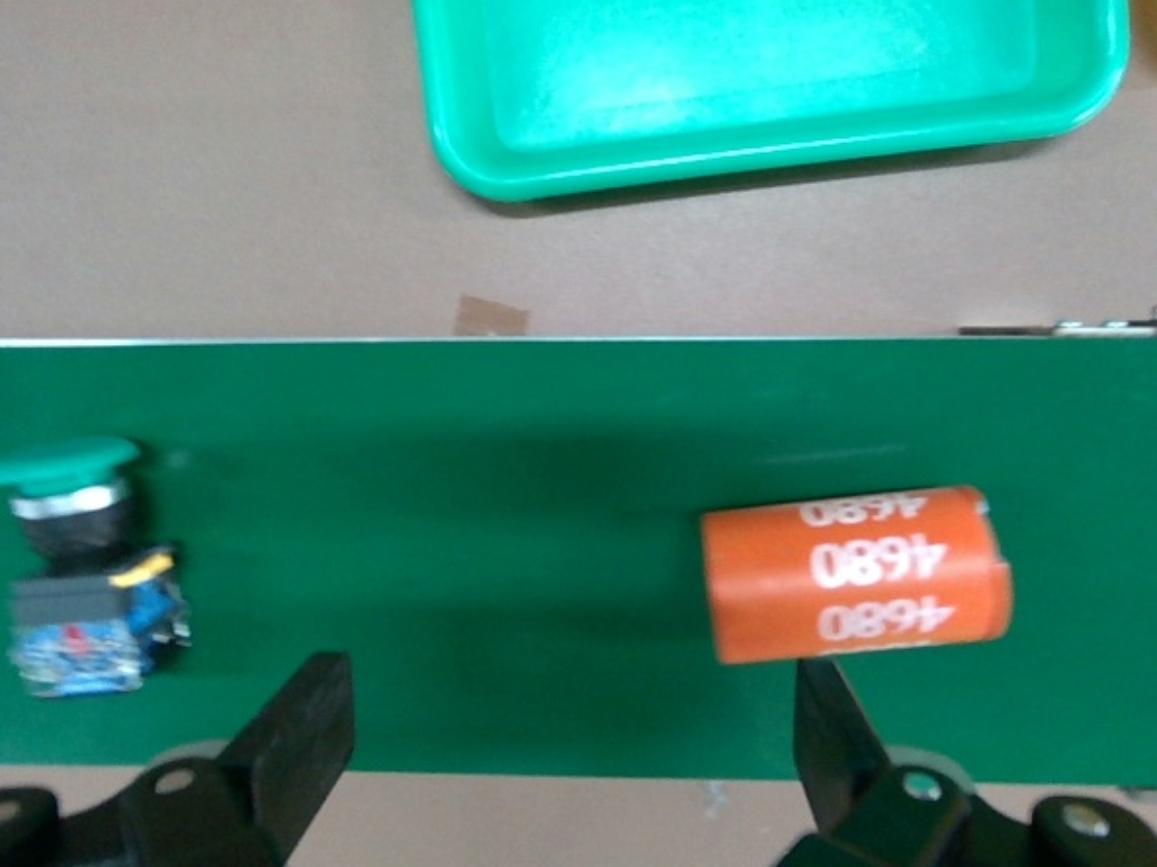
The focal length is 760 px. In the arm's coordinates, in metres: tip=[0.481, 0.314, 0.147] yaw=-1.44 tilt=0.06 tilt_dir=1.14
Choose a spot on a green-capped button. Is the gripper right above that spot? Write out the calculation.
Green-capped button: at (71, 465)
Spot straight below the gripper: (607, 565)
Gap right in the image: about -0.165 m
Gap up in the image: about 0.036 m
Image right, in the arm's axes = (cos(yaw), sin(yaw)) = (cos(-1.44), sin(-1.44)) = (0.130, -0.991)
Image up, in the arm's axes = (-sin(yaw), cos(yaw)) = (0.991, 0.130)
Move = gap right * image right + gap up * image up = -0.165 * (0.130, -0.991) + 0.036 * (0.991, 0.130) = (0.014, 0.168) m
New position = tip + move = (0.481, 0.314) + (0.014, 0.168) = (0.495, 0.482) m
Length of the move = sqrt(0.014^2 + 0.168^2) = 0.169 m
Lined up (within 0.02 m)? 0.169 >= 0.02, so no
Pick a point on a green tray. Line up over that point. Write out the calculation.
Green tray: at (610, 57)
Spot straight below the gripper: (607, 565)
Gap right in the image: about -0.001 m
Gap up in the image: about 0.183 m
Image right, in the arm's axes = (cos(yaw), sin(yaw)) = (cos(-1.44), sin(-1.44)) = (0.130, -0.991)
Image up, in the arm's axes = (-sin(yaw), cos(yaw)) = (0.991, 0.130)
Move = gap right * image right + gap up * image up = -0.001 * (0.130, -0.991) + 0.183 * (0.991, 0.130) = (0.181, 0.025) m
New position = tip + move = (0.481, 0.314) + (0.181, 0.025) = (0.662, 0.339) m
Length of the move = sqrt(0.181^2 + 0.025^2) = 0.183 m
Lined up already (within 0.02 m)? 0.183 >= 0.02, so no
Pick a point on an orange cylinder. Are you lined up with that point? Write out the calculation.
Orange cylinder: at (884, 569)
Spot straight below the gripper: (607, 565)
Gap right in the image: about 0.080 m
Gap up in the image: about 0.008 m
Image right, in the arm's axes = (cos(yaw), sin(yaw)) = (cos(-1.44), sin(-1.44)) = (0.130, -0.991)
Image up, in the arm's axes = (-sin(yaw), cos(yaw)) = (0.991, 0.130)
Move = gap right * image right + gap up * image up = 0.080 * (0.130, -0.991) + 0.008 * (0.991, 0.130) = (0.018, -0.078) m
New position = tip + move = (0.481, 0.314) + (0.018, -0.078) = (0.499, 0.236) m
Length of the move = sqrt(0.018^2 + (-0.078)^2) = 0.080 m
Lined up (within 0.02 m)? 0.080 >= 0.02, so no
